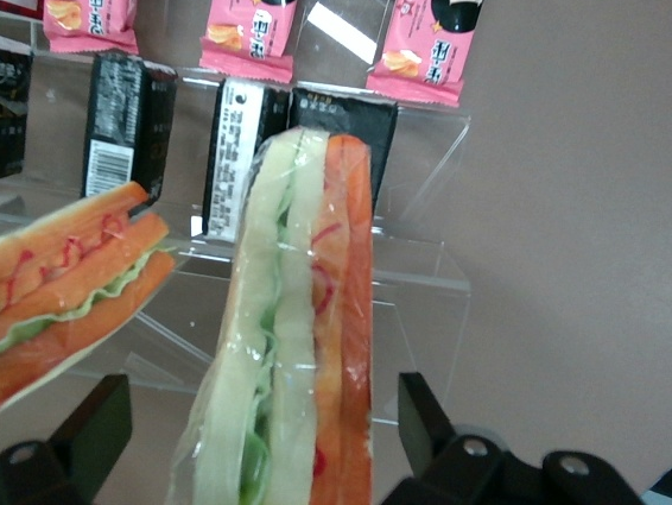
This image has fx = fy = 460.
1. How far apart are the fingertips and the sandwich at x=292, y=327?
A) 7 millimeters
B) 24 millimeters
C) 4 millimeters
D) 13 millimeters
B
